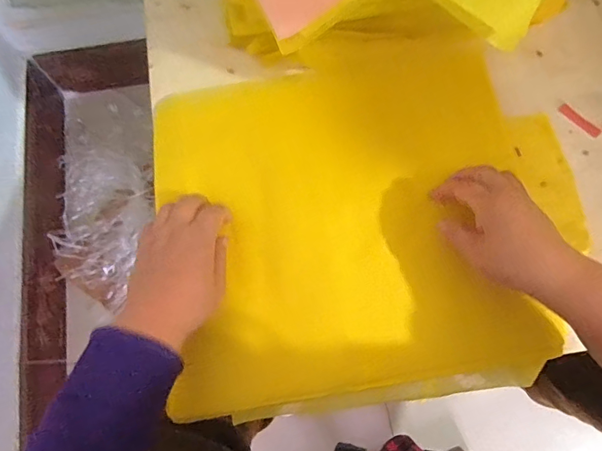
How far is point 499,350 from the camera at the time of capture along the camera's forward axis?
14.00 inches

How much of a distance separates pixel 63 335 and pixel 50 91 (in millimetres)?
534

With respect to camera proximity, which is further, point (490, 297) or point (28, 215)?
point (28, 215)

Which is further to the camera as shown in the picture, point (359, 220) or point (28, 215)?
point (28, 215)

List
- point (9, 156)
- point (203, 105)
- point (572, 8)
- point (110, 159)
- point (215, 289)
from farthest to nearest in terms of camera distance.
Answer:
1. point (110, 159)
2. point (9, 156)
3. point (572, 8)
4. point (203, 105)
5. point (215, 289)

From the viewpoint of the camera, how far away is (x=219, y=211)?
365mm

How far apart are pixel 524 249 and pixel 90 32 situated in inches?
36.35

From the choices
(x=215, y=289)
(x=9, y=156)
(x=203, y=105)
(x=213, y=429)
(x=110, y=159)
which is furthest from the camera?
(x=110, y=159)

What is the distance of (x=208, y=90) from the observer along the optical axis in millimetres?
438

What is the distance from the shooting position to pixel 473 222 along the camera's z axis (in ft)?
1.080

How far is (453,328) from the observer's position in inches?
14.08

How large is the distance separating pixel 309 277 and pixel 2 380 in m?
0.552

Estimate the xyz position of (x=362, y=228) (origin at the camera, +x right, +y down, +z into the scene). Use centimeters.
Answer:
(6.0, 0.4, 38.6)

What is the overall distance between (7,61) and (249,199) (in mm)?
719

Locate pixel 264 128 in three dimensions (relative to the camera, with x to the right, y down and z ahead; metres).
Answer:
(-0.038, -0.099, 0.422)

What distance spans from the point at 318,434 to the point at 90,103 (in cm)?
88.2

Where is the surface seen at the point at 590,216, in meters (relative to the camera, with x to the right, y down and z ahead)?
(0.287, -0.008, 0.395)

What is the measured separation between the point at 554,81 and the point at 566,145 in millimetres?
80

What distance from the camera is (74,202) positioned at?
85.1 cm

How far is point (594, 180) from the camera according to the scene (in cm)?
40.5

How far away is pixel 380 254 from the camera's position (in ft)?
1.235

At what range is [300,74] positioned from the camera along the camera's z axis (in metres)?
0.443

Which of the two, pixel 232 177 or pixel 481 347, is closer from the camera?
pixel 481 347
